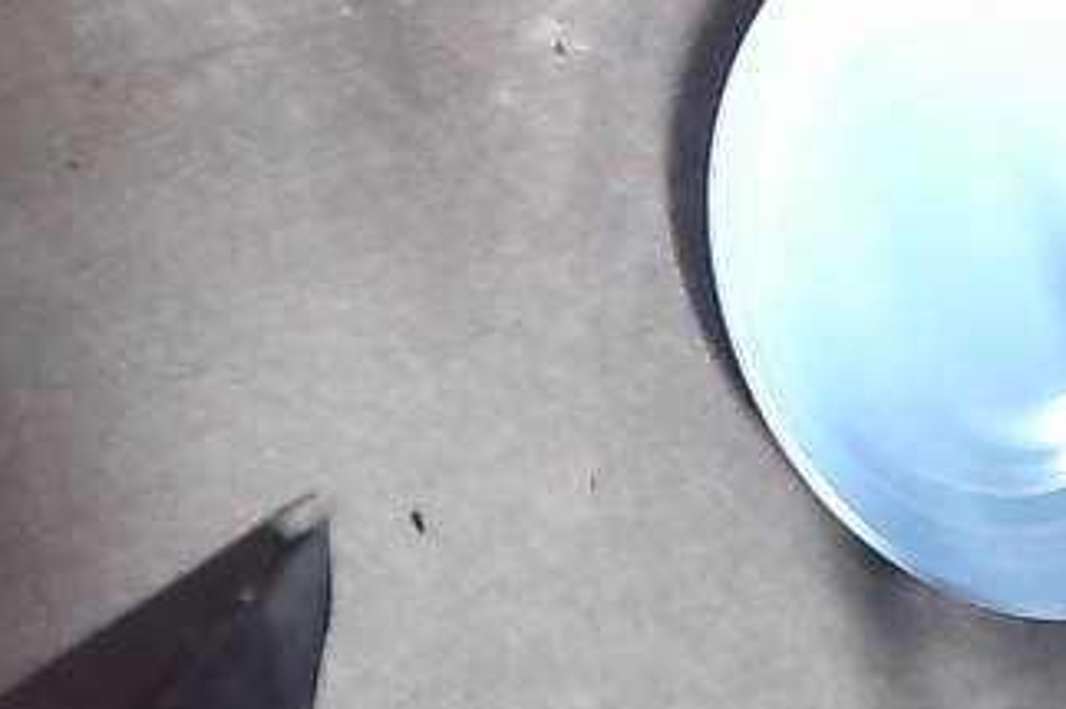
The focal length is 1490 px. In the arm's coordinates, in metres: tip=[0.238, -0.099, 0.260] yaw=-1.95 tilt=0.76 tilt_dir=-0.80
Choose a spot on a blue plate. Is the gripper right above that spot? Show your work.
Blue plate: pixel (1024, 245)
Going straight down, the gripper lands at: (345, 630)
Offset right in the image ≈ 0.181 m
Offset up in the image ≈ 0.107 m
Image right, in the arm's axes = (cos(yaw), sin(yaw)) = (cos(-1.95), sin(-1.95)) = (-0.370, -0.929)
Image up, in the arm's axes = (-sin(yaw), cos(yaw)) = (0.929, -0.370)
Move = offset right * image right + offset up * image up = 0.181 * (-0.370, -0.929) + 0.107 * (0.929, -0.370) = (0.032, -0.208) m
Goal = tip + move = (0.238, -0.099) + (0.032, -0.208) = (0.270, -0.307) m
Length of the move = sqrt(0.032^2 + (-0.208)^2) = 0.210 m
Lined up (within 0.02 m)? 0.210 >= 0.02, so no
